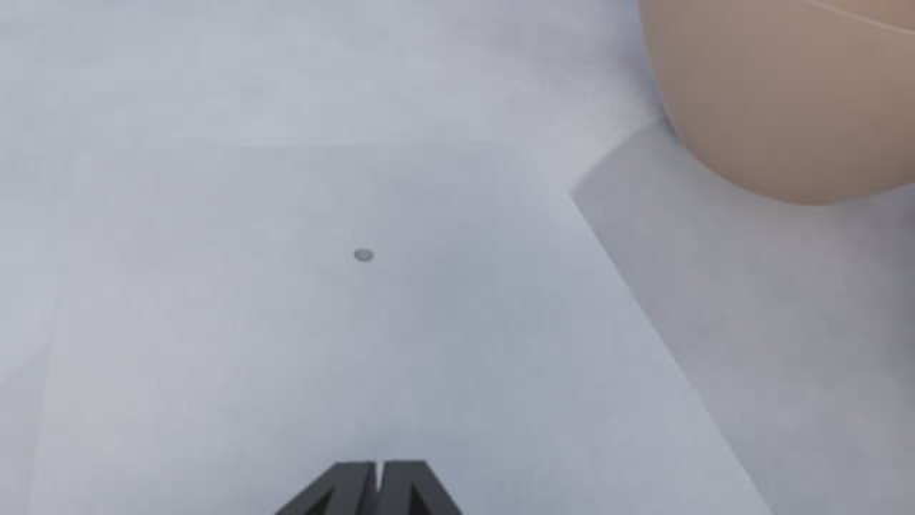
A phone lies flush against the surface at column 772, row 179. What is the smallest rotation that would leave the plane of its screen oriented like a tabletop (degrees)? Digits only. 52
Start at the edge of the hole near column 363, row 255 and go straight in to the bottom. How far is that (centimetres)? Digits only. 0.3
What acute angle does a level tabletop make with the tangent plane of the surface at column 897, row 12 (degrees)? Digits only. 69
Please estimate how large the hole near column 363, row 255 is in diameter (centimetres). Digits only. 0.4
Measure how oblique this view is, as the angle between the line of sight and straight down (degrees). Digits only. 49
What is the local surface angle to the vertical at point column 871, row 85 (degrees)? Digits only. 12
